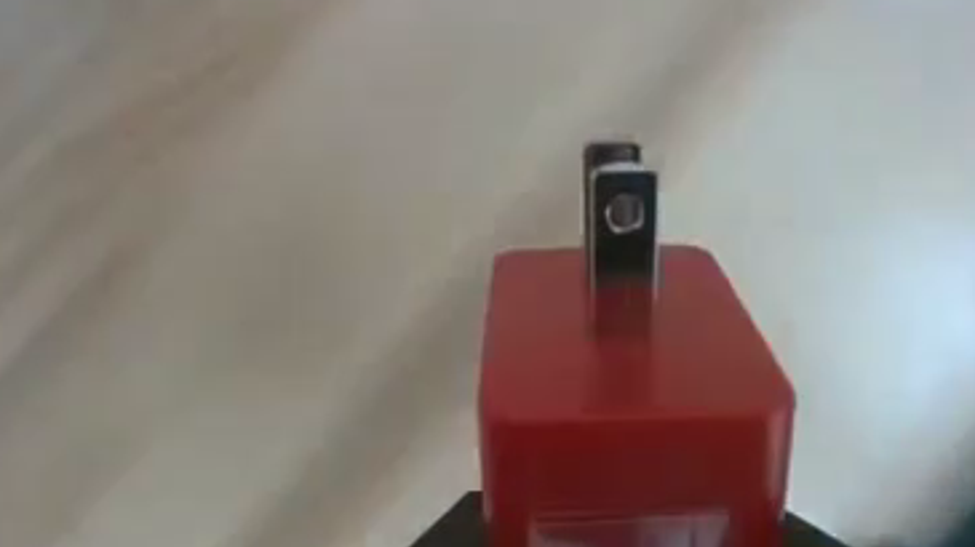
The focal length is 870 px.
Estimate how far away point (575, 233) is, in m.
0.166
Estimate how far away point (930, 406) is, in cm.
22.3
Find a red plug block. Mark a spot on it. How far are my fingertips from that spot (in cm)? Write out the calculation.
Where the fingertips would meet: pixel (623, 532), depth ≈ 11.0 cm
Red plug block: pixel (634, 390), depth ≈ 8.0 cm
Ahead = object depth - fingertip depth = 8.0 - 11.0 = -3.0 cm
Right of the fingertips ≈ -0.2 cm
Down from the fingertips ≈ -1.8 cm
Straight-line distance = √(ahead² + right² + down²) = √((-3.0)² + (-0.2)² + (-1.8)²) = 3.5 cm
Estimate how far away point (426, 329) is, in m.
0.160
